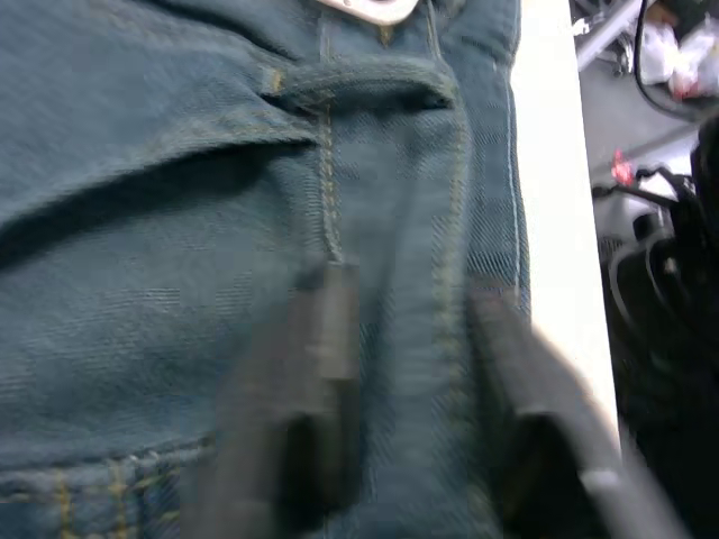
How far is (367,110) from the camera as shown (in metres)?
0.12

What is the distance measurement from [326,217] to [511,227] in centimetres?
4.8

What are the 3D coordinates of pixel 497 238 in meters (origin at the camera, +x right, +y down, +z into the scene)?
(0.034, -0.008, 0.111)

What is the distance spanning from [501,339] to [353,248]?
46mm

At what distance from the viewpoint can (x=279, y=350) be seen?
6.7 cm

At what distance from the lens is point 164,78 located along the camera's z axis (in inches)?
4.53

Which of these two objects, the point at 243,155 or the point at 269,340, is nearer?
the point at 269,340

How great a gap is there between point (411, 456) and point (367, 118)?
90 millimetres

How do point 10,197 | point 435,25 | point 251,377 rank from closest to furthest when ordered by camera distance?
1. point 251,377
2. point 10,197
3. point 435,25

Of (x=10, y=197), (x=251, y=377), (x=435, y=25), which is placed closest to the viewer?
(x=251, y=377)

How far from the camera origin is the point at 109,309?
0.284 feet

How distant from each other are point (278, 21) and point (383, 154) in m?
0.05

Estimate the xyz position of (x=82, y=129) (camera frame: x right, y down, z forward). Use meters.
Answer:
(-0.066, -0.033, 0.103)

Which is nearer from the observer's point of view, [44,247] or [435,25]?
[44,247]

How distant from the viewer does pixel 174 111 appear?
110 mm

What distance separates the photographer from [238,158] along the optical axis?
11.1cm

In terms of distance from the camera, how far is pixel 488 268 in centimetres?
10.5

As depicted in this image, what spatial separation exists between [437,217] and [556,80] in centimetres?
14.0

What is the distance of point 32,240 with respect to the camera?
8.8cm

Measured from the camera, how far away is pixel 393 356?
85 mm

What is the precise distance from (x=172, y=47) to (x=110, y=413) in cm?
9.6

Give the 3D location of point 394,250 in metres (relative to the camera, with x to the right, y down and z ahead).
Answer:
(0.008, -0.004, 0.102)

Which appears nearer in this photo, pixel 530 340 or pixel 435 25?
pixel 530 340
